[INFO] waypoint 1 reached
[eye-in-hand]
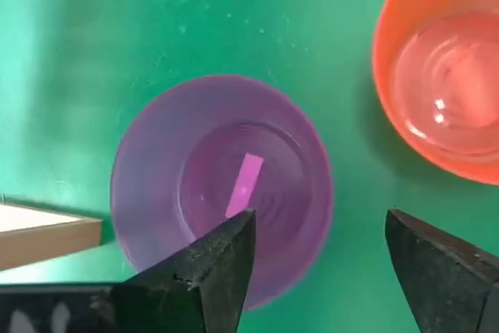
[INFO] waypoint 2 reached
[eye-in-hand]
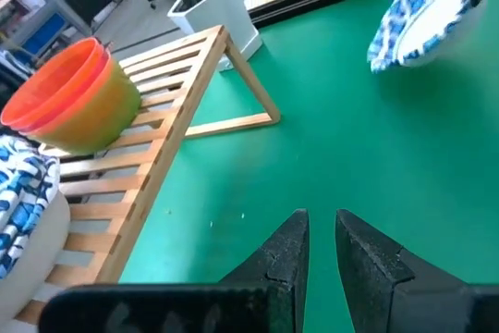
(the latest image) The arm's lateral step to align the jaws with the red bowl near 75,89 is 21.1 centimetres left.
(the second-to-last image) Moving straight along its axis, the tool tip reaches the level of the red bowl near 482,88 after 7.7 centimetres.
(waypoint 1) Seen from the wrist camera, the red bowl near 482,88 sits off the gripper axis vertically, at 4.1 centimetres up.
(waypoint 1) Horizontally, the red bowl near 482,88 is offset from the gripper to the right.
